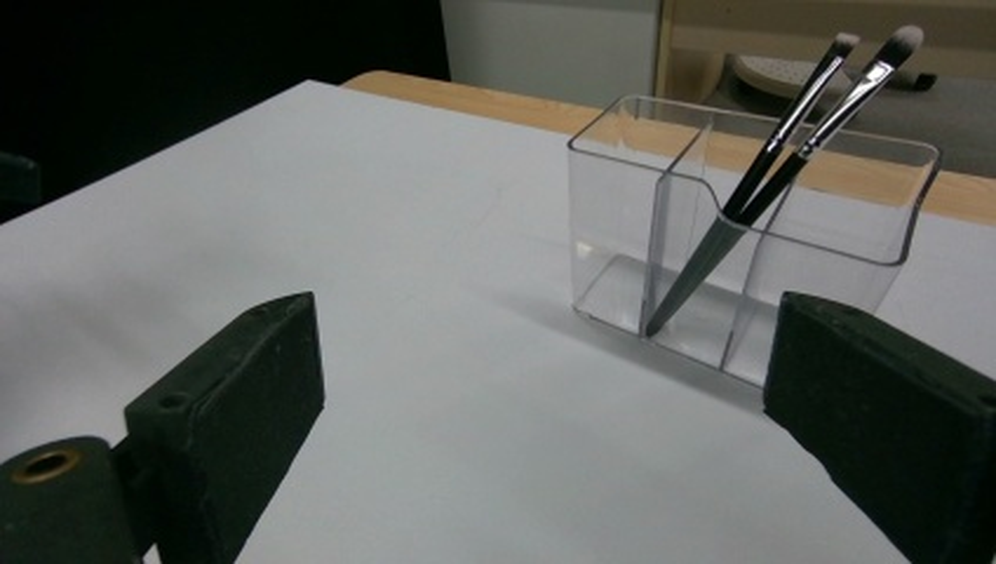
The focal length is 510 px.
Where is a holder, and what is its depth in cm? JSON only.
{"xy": [661, 135], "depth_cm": 24.8}
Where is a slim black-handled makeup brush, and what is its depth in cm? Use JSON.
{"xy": [719, 238], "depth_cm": 19.8}
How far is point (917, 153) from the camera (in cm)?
19.0
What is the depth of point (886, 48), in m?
0.182
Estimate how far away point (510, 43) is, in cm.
159.8
